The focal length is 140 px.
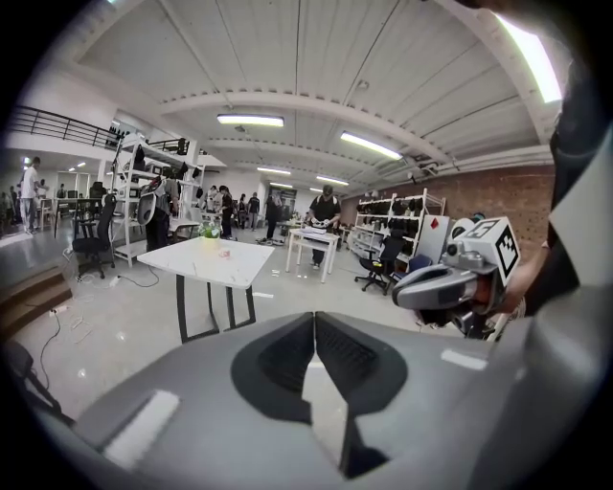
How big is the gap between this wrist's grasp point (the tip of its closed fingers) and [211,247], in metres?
1.03

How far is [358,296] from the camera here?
214.9 cm

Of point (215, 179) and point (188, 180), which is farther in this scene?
point (215, 179)

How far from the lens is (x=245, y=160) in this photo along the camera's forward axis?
4922 mm

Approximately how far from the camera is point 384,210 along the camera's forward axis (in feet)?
11.86

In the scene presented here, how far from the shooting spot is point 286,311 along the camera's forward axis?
5.056 feet

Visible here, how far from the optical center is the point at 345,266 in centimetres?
349.3

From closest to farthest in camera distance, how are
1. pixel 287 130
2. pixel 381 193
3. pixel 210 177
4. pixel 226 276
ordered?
pixel 226 276, pixel 287 130, pixel 381 193, pixel 210 177

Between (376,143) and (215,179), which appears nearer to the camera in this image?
(376,143)

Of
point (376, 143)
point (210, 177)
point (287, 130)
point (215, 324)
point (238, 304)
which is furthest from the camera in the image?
point (210, 177)

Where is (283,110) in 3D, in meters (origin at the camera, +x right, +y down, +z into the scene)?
(-0.454, -2.386, 2.019)

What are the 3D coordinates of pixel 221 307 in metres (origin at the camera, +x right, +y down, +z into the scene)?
(-0.936, 0.706, 1.339)

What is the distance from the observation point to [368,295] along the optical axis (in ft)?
7.23

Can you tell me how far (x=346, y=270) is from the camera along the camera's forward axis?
3.25 meters

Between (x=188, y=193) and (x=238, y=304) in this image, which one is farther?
(x=188, y=193)

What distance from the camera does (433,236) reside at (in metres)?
2.01

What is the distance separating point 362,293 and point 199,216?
3991mm

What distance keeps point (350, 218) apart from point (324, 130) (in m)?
3.86

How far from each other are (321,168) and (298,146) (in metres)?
1.55

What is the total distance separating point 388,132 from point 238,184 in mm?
5425

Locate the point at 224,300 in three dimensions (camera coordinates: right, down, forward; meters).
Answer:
(-0.964, 0.675, 1.453)

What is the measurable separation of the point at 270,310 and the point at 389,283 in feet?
6.68

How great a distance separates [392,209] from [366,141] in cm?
181.8

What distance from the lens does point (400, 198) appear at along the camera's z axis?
2.86 meters

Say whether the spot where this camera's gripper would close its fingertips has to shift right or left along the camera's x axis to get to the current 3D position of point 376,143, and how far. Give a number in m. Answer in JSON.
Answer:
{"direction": "right", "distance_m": 1.173}

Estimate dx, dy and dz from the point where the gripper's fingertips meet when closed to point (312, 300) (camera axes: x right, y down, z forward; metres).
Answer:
(0.053, 0.726, 1.754)

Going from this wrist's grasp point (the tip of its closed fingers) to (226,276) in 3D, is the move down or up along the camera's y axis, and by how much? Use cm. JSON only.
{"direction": "down", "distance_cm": 10.0}
